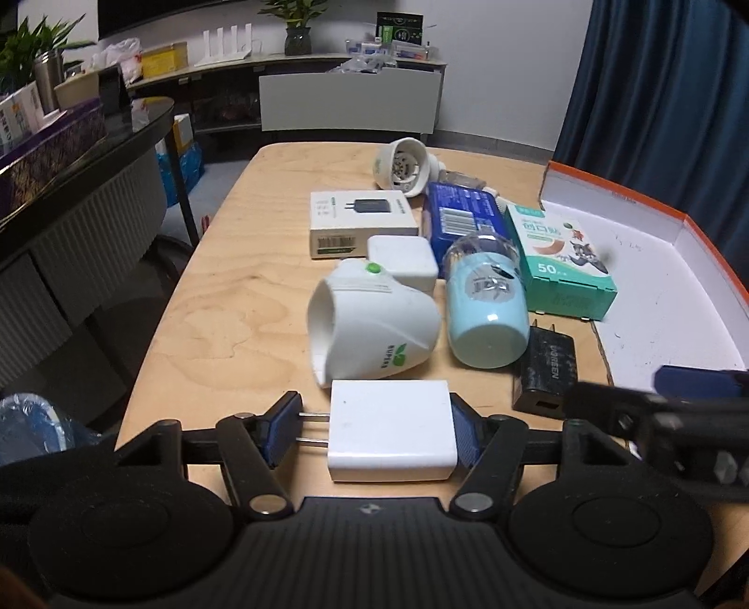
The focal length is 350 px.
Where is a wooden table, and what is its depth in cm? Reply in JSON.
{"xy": [234, 305], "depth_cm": 20.0}
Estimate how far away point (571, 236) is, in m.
0.232
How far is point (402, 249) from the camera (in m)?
0.204
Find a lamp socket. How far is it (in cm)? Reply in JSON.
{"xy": [405, 166], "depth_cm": 28.1}
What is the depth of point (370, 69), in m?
0.905
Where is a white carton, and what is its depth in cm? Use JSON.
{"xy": [363, 222], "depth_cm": 22.5}
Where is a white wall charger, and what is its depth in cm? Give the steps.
Position in the image: (391, 431)
Edges: (329, 431), (454, 431)
Apparent span = 454 - 329 = 125 px
Physical span: about 4.7 cm
Depth = focal length * physical span / apparent span = 350 * 4.7 / 125 = 13.2 cm
